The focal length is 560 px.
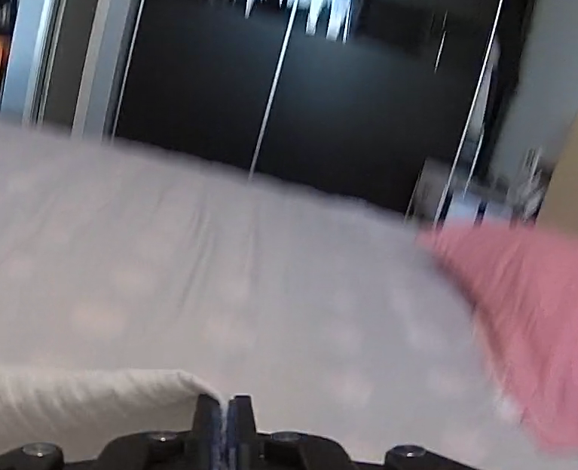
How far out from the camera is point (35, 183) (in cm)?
112.6

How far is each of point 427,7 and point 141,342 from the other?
2.28m

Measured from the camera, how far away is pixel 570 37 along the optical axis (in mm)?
2011

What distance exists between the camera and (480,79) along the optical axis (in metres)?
2.51

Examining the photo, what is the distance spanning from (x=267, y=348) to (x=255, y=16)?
2.06 metres

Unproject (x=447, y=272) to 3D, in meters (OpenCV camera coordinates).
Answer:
(0.394, 0.089, 1.366)

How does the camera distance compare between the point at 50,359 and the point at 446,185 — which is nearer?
the point at 50,359

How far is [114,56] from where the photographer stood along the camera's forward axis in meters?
2.47

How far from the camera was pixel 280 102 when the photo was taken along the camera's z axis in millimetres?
2560

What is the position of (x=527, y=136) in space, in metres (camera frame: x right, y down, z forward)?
(1.035, -0.430, 2.270)

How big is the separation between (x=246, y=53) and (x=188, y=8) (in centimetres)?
35.2

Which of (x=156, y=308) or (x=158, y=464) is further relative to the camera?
(x=156, y=308)

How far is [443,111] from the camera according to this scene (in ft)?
8.35

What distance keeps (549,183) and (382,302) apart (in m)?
1.04

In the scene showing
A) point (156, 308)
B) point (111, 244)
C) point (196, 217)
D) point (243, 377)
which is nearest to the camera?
point (243, 377)

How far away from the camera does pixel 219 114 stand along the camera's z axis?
2583mm

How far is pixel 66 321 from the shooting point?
668 millimetres

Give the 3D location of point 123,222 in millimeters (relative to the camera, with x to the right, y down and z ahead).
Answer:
(-314, -25, 1050)

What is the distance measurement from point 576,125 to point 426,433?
139.6 centimetres

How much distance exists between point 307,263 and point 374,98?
1598 millimetres

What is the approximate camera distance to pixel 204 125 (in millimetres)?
2600

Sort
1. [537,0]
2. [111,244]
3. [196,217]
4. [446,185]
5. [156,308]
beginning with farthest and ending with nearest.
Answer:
[537,0], [446,185], [196,217], [111,244], [156,308]

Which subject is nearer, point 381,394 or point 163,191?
point 381,394
